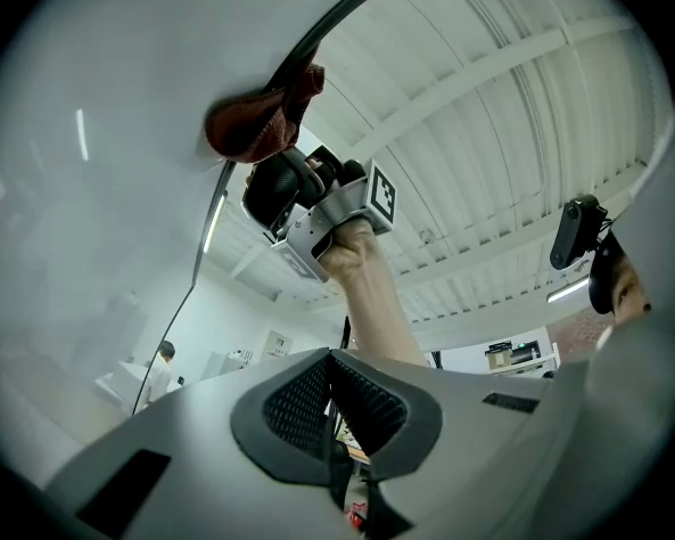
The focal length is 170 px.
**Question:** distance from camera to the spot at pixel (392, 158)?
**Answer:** 1.07 meters

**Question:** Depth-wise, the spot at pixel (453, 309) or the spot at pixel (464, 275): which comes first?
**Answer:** the spot at pixel (464, 275)

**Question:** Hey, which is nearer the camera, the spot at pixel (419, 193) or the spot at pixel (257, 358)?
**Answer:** the spot at pixel (419, 193)

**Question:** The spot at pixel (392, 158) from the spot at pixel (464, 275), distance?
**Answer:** 1.70 meters

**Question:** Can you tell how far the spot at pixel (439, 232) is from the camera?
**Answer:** 1.50 meters

